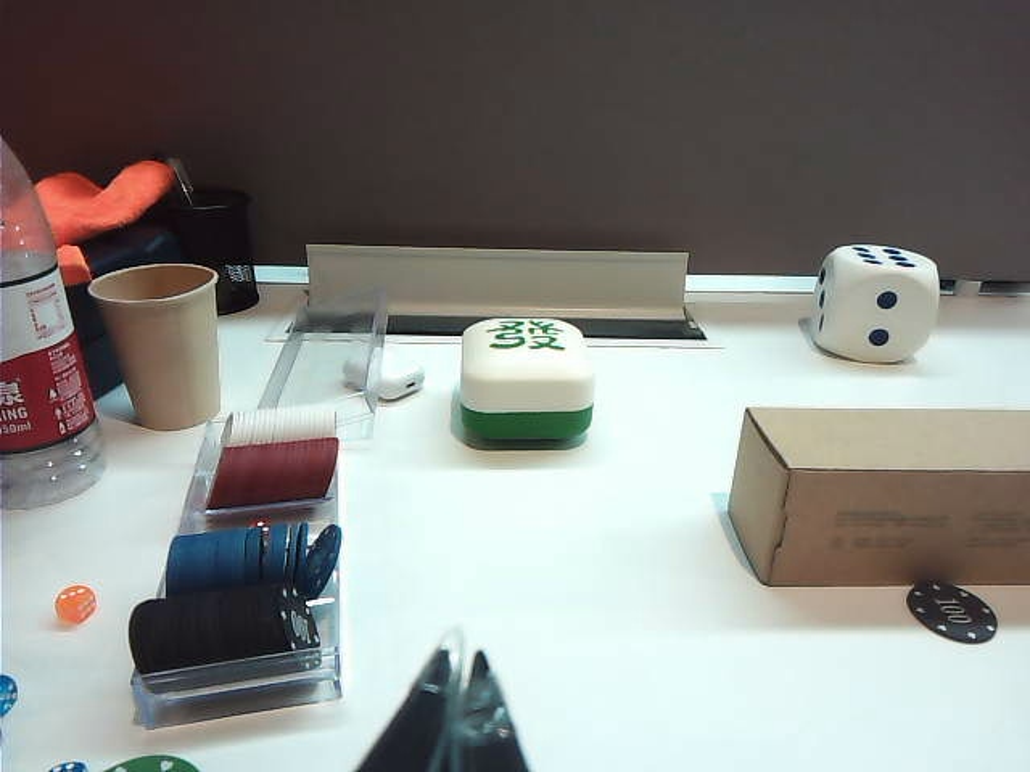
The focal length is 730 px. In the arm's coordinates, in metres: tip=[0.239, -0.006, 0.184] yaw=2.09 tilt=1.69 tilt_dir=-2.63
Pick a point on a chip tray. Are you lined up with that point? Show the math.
Chip tray: pixel (242, 563)
Where the gripper would land if lowered vertically: below the picture
Error right in the picture ≈ -0.113 m
Error up in the picture ≈ 0.183 m
Picture right, in the arm's axes = (cos(yaw), sin(yaw)) = (cos(2.09), sin(2.09)) = (-0.496, 0.868)
Picture up, in the arm's axes = (-sin(yaw), cos(yaw)) = (-0.868, -0.496)
Move = error right * picture right + error up * picture up = -0.113 * (-0.496, 0.868) + 0.183 * (-0.868, -0.496) = (-0.103, -0.189) m
Target = tip + move = (0.239, -0.006) + (-0.103, -0.189) = (0.136, -0.195) m
Length of the move = sqrt((-0.103)^2 + (-0.189)^2) = 0.215 m
Lined up (within 0.02 m)? 0.215 >= 0.02, so no
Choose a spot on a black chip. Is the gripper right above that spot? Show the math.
Black chip: pixel (953, 611)
Where the gripper would land if lowered vertically: below the picture
Error right in the picture ≈ 0.206 m
Error up in the picture ≈ 0.207 m
Picture right, in the arm's axes = (cos(yaw), sin(yaw)) = (cos(2.09), sin(2.09)) = (-0.496, 0.868)
Picture up, in the arm's axes = (-sin(yaw), cos(yaw)) = (-0.868, -0.496)
Move = error right * picture right + error up * picture up = 0.206 * (-0.496, 0.868) + 0.207 * (-0.868, -0.496) = (-0.282, 0.076) m
Target = tip + move = (0.239, -0.006) + (-0.282, 0.076) = (-0.043, 0.070) m
Length of the move = sqrt((-0.282)^2 + 0.076^2) = 0.292 m
Lined up (within 0.02 m)? 0.292 >= 0.02, so no
